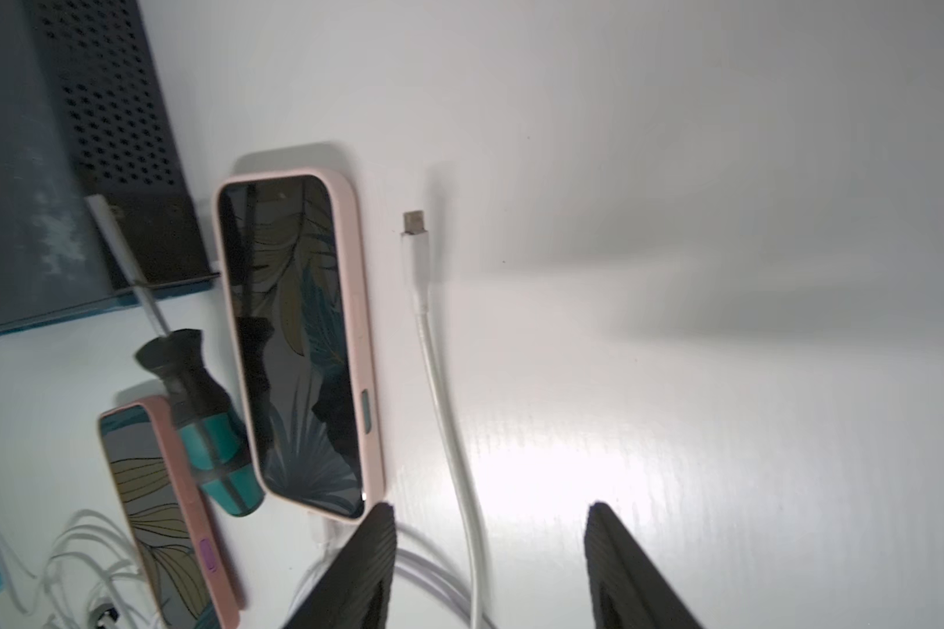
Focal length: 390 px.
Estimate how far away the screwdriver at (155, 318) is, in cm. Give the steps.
Real size ~ 15.6 cm
Edges: (95, 194), (250, 512)
Size in pixels = sqrt((250 - 95)**2 + (512 - 194)**2) = 354 px
Depth = focal length * real size / size in pixels = 390 * 15.6 / 354 = 17.2 cm
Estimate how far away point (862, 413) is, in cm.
11.0
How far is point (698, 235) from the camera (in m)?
0.118
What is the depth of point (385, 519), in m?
0.088
